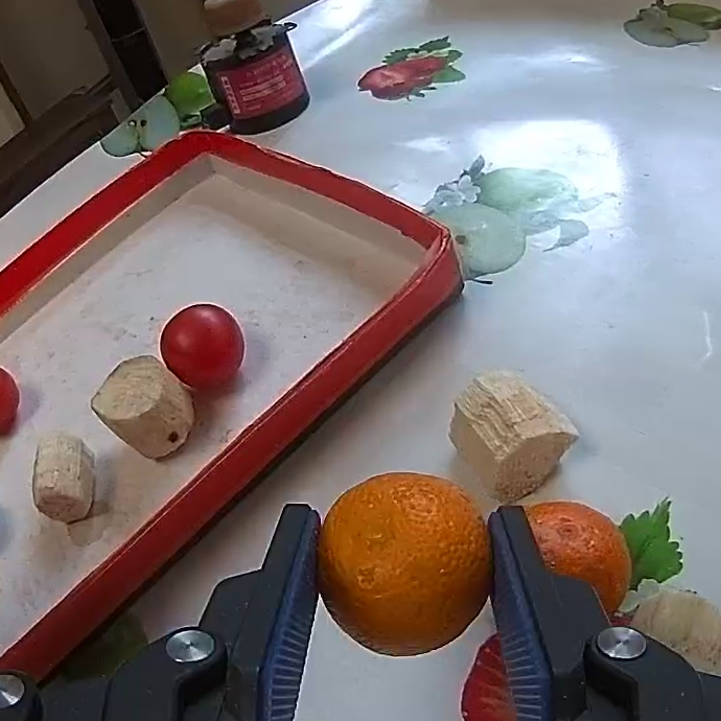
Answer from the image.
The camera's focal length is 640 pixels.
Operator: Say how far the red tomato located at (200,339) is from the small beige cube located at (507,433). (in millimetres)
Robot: 119
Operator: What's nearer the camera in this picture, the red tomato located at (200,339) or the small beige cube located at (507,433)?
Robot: small beige cube
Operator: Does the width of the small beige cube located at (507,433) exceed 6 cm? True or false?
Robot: false
